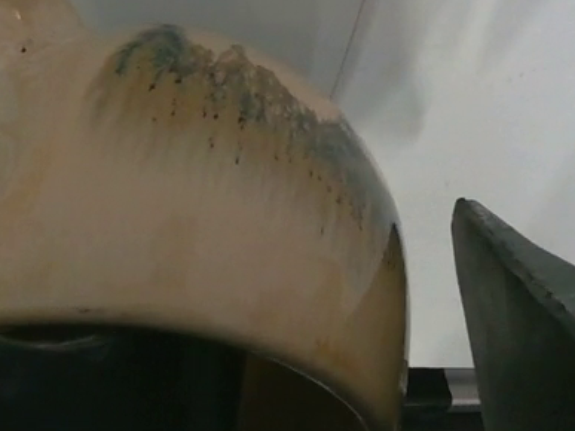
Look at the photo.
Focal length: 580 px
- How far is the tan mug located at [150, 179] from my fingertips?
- About 7.7 cm straight-line.
